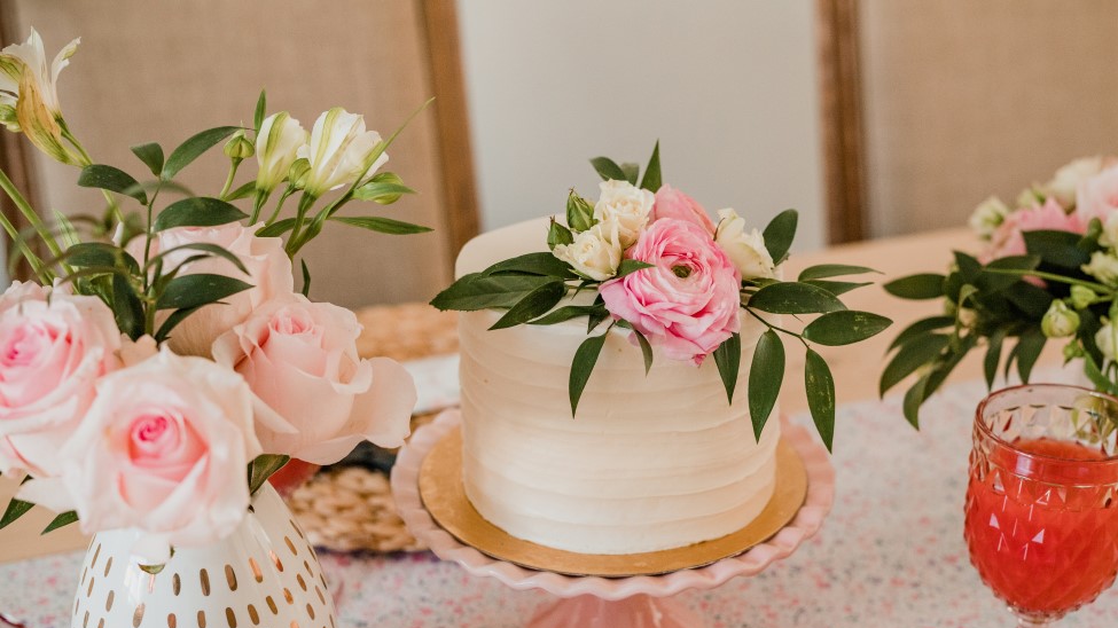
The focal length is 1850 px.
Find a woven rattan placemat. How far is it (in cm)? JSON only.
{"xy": [360, 487], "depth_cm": 107.0}
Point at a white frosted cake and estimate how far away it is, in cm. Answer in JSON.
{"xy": [612, 437], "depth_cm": 87.2}
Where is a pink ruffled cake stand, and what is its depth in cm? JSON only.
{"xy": [614, 606], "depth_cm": 95.8}
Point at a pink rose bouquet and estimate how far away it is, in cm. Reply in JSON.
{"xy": [675, 288], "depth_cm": 82.4}
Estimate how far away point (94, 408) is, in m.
0.71
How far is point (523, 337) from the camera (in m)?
0.87
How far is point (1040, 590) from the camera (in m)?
0.89
